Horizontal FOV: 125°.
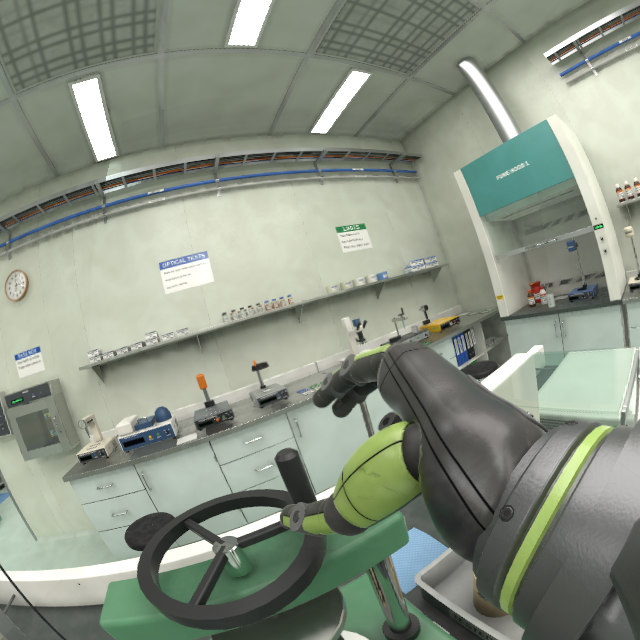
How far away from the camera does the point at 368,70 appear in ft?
6.842

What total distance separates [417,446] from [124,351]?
2.436 meters

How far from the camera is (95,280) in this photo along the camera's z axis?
2042 millimetres

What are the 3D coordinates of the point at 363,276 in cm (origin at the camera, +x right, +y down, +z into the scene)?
(47.1, -47.1, 312.4)

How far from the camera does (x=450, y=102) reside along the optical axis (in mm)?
2699

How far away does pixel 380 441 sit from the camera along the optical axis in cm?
9.3

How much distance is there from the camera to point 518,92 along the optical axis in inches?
75.37

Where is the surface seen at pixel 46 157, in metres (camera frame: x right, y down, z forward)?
(-2.517, -1.495, 1.543)

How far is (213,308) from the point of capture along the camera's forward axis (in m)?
2.468

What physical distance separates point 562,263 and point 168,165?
12.767ft

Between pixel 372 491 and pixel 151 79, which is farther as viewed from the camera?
pixel 151 79

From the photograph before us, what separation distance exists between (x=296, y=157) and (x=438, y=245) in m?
2.186

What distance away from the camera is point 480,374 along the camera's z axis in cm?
205.5

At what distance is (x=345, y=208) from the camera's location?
3.134 m

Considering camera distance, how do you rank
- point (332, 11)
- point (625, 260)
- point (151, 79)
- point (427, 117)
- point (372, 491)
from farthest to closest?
point (427, 117) > point (625, 260) > point (151, 79) > point (332, 11) > point (372, 491)

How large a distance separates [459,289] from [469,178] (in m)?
1.754

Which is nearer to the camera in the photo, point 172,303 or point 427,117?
point 172,303

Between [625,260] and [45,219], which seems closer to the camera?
[625,260]

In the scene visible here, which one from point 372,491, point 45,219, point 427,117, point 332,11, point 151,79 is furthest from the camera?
point 427,117

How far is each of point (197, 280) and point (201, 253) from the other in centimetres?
25.5

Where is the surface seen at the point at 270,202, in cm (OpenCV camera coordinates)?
(-50.2, -119.2, 278.2)

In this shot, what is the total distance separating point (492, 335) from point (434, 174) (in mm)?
2241

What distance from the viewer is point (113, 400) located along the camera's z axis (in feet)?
6.613
